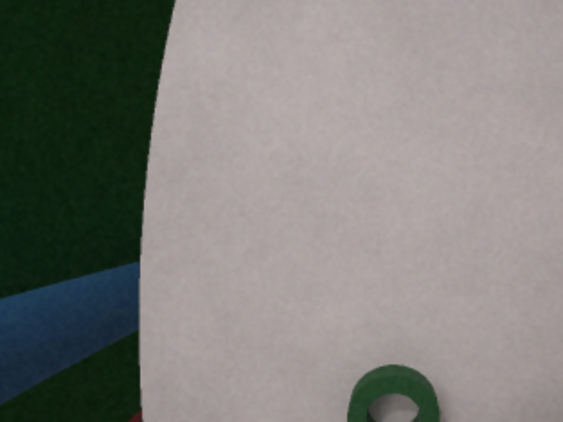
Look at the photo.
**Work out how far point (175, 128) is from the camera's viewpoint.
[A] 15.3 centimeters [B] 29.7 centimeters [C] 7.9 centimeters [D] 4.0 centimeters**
B

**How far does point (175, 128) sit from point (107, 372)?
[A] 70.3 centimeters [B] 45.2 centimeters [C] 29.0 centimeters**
A

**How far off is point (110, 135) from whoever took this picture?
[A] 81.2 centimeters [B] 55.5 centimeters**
A

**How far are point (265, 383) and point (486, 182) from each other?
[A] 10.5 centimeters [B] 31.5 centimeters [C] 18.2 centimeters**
C

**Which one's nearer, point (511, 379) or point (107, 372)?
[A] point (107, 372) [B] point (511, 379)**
B

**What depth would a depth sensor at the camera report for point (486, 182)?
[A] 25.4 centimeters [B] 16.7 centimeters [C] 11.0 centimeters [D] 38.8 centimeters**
A

